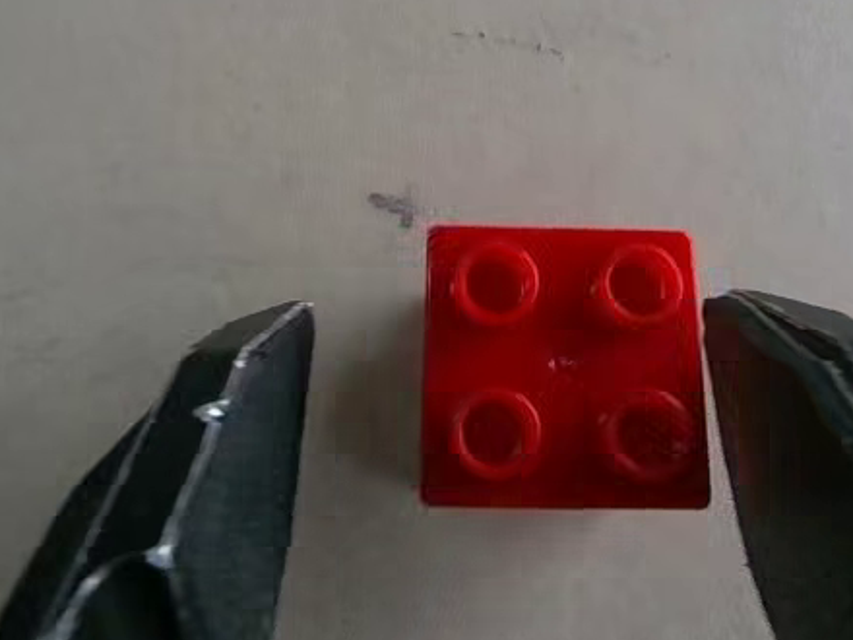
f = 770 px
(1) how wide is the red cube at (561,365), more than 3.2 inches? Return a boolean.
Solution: False
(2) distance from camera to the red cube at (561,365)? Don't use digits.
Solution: Four inches.
